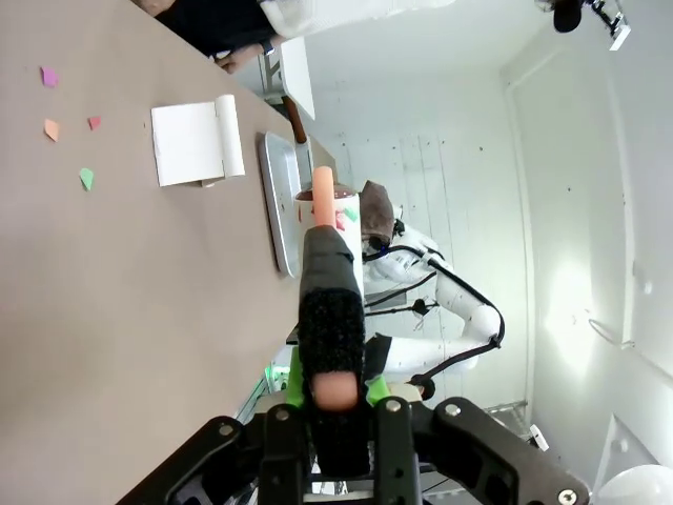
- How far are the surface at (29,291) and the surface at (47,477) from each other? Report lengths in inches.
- about 5.7 in
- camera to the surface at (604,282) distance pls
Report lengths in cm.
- about 241.5 cm
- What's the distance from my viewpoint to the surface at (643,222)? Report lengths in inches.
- about 73.3 in
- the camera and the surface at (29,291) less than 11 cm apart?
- no
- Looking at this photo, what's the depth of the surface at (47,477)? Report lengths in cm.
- about 19.6 cm
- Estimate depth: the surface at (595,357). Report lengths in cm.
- about 257.5 cm
